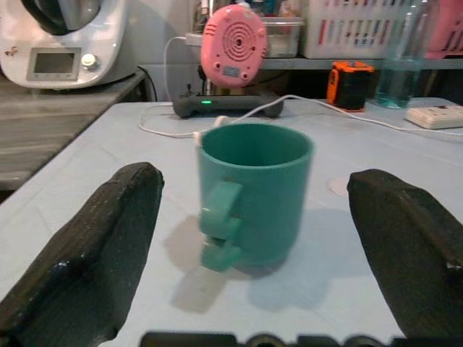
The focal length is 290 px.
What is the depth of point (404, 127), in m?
0.489
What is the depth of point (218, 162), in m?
0.174
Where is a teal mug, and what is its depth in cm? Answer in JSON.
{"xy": [240, 178], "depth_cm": 17.1}
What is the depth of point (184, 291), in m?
0.203
